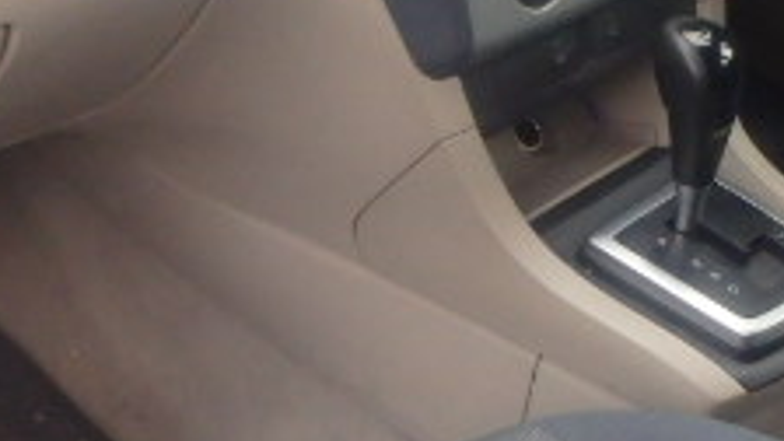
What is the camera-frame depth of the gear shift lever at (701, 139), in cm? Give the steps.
Opposite edges: (670, 18), (694, 232)
Real size across the view ≈ 13.3 cm
Apparent size = √((694 - 670)² + (232 - 18)²) = 215 px
Focal length ≈ 1810 px
Distance = focal length × real size / apparent size = 1810 × 13.3 / 215 = 112.0 cm
